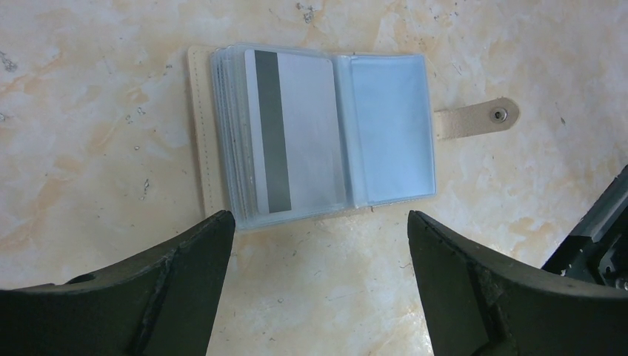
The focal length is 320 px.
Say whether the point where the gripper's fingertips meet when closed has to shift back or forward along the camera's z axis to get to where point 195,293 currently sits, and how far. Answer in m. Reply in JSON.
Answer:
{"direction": "back", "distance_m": 0.044}

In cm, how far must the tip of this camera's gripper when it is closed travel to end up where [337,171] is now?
4.6

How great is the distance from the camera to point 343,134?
19.5 centimetres

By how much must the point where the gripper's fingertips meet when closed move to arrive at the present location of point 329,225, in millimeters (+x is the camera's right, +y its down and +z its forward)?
(7, 10, 52)

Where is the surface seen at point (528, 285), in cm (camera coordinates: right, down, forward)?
(4.5, 2.3, 6.8)

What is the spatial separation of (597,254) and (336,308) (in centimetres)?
25.7

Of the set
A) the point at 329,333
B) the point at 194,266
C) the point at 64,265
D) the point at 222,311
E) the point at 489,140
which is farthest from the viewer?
the point at 489,140

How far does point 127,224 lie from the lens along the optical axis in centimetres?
16.2

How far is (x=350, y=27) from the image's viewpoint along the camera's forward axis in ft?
0.69

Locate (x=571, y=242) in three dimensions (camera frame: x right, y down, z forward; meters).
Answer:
(0.228, 0.058, 0.286)

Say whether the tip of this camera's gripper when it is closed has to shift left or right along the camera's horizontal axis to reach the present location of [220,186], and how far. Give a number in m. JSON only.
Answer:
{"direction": "left", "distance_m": 0.055}

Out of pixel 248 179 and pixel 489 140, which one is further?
pixel 489 140

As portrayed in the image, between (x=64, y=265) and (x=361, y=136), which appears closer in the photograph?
(x=64, y=265)

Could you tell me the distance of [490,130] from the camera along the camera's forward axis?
0.705ft

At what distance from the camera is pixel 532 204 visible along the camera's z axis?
10.52 inches

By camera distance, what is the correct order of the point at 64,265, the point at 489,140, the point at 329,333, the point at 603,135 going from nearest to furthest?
the point at 64,265 → the point at 329,333 → the point at 489,140 → the point at 603,135

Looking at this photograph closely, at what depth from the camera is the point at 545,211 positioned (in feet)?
0.90

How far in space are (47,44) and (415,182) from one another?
0.21 meters

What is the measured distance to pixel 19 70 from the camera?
148mm

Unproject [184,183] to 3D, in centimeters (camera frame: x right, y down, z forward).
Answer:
(-7.2, 0.3, 17.2)

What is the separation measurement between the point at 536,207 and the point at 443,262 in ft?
0.72

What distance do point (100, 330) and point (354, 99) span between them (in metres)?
0.17

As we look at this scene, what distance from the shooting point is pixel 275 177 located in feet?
0.55

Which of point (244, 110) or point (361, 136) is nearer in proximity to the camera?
point (244, 110)

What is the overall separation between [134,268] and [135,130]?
0.346 ft

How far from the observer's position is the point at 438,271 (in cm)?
10.8

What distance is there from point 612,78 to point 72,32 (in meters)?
0.44
